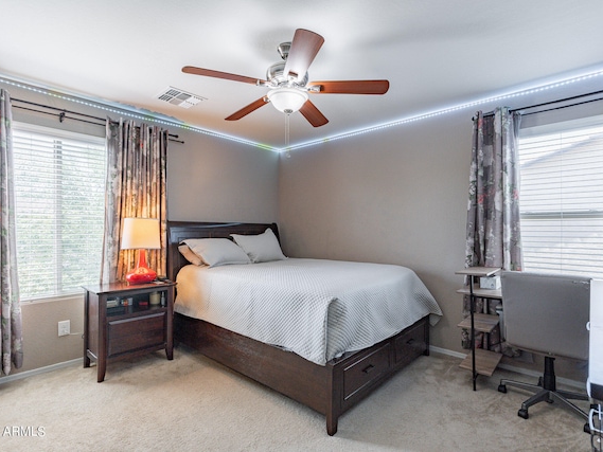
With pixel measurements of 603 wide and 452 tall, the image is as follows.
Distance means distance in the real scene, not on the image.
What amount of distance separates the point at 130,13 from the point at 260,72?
36.5 inches

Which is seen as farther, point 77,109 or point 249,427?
point 77,109

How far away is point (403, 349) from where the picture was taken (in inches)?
110

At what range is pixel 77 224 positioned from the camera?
10.1ft

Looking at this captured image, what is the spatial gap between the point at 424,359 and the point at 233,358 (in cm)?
183

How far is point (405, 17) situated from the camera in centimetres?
185

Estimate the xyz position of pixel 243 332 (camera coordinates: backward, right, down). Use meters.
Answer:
(-2.55, -0.46, 0.84)

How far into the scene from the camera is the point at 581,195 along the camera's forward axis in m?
2.62

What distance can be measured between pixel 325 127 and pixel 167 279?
2.47 metres

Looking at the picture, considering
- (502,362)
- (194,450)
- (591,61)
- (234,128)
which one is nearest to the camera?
(194,450)

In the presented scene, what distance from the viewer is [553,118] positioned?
2713mm

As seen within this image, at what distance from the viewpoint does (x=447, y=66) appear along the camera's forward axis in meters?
2.42

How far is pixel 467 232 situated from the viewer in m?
3.01

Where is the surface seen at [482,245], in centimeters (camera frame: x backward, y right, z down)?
(-294, 167, 17)

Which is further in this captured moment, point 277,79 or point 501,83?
point 501,83

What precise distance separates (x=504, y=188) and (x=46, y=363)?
4.31 m

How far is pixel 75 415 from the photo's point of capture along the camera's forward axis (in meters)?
2.19

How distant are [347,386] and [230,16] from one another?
2.39m

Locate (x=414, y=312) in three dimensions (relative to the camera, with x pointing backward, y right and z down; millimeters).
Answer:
(-2927, 1039, 794)

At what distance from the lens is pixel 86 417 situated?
217 cm

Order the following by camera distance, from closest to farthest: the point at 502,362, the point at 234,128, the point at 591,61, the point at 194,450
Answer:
the point at 194,450
the point at 591,61
the point at 502,362
the point at 234,128

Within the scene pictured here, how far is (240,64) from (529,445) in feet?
10.2

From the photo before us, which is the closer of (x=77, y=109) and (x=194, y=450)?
(x=194, y=450)
